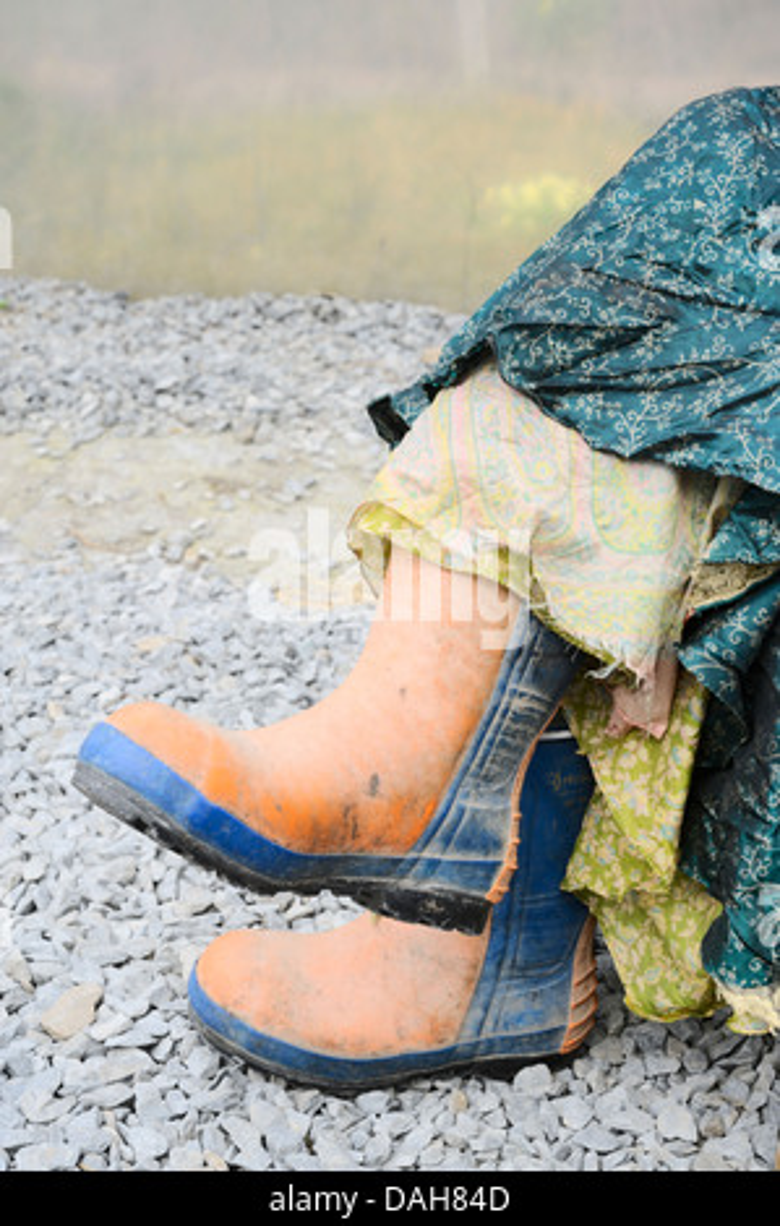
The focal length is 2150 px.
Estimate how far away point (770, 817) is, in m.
1.420
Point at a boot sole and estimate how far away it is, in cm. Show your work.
Pixel: (298, 882)
Edge pixels: (74, 783), (481, 929)
Span in pixels = sqrt((481 - 74)^2 + (929 - 783)^2) = 432 px
True span ≈ 29.4 cm
Distance from the camera = focal length * true span / span in pixels = 2150 * 29.4 / 432 = 146.3 cm
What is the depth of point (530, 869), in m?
1.601
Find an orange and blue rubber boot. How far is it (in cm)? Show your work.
Pixel: (356, 776)
Edge pixels: (95, 802), (533, 744)
Span in pixels = sqrt((533 - 95)^2 + (802 - 744)^2) = 442 px
True span ≈ 29.6 cm
Distance from the camera = focal length * true span / span in pixels = 2150 * 29.6 / 442 = 144.0 cm
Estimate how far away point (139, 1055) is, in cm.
166.0
